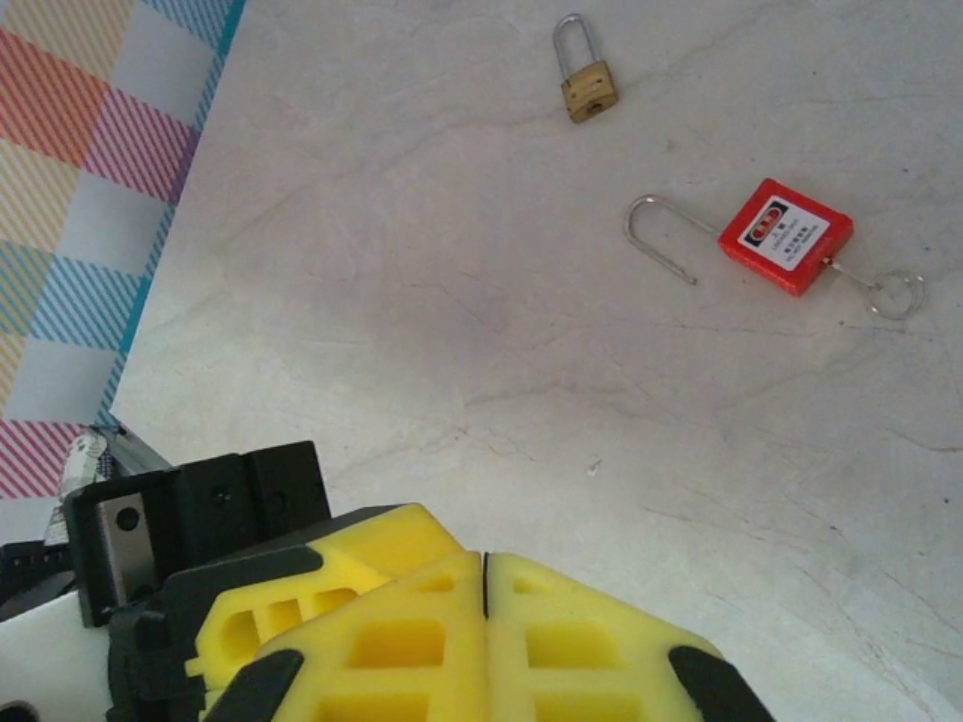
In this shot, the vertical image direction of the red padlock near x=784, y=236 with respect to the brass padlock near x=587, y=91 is down.
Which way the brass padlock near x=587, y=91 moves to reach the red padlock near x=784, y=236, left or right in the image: right.
